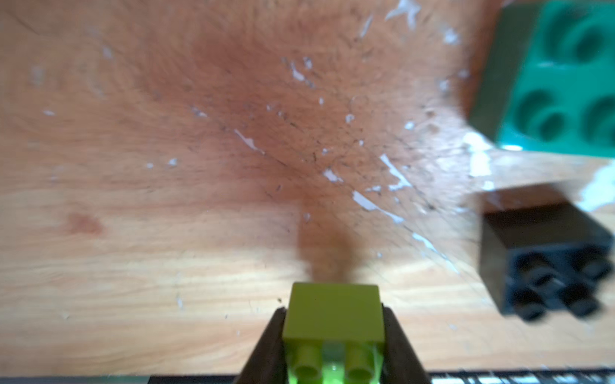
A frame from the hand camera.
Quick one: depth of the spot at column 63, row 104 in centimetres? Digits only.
9.5
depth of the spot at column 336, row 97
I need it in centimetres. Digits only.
7.9
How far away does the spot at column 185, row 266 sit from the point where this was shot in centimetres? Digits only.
12.8
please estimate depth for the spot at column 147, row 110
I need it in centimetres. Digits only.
9.1
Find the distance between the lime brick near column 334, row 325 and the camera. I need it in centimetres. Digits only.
8.1
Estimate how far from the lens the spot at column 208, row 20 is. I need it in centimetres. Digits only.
7.4
